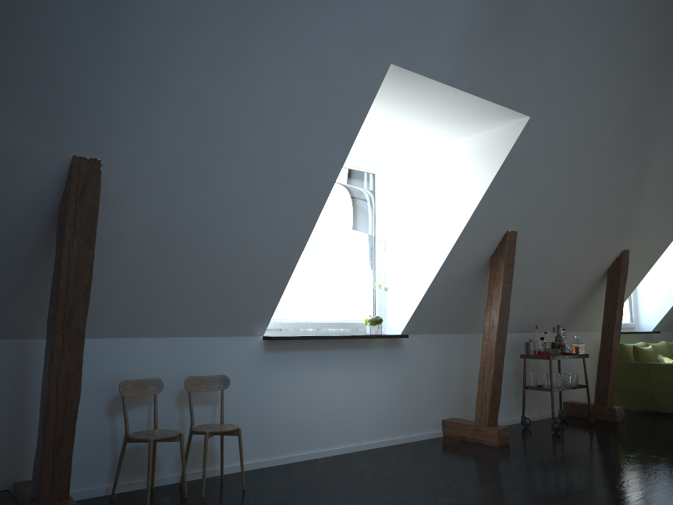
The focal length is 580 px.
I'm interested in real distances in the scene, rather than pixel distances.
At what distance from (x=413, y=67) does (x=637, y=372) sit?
524 centimetres

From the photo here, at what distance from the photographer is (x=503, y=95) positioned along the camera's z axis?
410cm

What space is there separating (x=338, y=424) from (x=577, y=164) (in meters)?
2.99

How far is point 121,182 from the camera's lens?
309 cm

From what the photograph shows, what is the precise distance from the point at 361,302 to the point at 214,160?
18.4 m

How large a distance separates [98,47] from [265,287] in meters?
1.94

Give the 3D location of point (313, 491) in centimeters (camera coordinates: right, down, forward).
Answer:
(-14, 150, 366)

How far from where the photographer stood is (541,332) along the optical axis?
21.8 feet

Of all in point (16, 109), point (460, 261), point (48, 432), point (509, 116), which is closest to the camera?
point (16, 109)

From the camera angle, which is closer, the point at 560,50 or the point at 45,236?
the point at 45,236

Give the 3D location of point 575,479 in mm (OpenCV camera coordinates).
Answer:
(1618, 1538, 3948)

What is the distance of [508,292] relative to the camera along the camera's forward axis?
5152mm

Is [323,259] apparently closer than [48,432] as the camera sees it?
No

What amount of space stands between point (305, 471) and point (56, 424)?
1841mm

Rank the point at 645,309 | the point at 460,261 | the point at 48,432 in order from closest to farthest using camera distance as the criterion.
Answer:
1. the point at 48,432
2. the point at 460,261
3. the point at 645,309

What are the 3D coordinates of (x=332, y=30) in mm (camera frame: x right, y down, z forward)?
(-20, -1206, 3169)

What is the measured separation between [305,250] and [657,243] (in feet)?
49.7

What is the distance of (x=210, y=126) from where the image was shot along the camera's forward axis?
3153mm

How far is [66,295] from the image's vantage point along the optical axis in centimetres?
291

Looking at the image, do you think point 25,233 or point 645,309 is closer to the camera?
point 25,233

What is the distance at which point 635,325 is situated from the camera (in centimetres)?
849

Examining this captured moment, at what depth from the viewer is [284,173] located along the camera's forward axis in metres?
3.58

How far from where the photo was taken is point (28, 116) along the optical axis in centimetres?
268
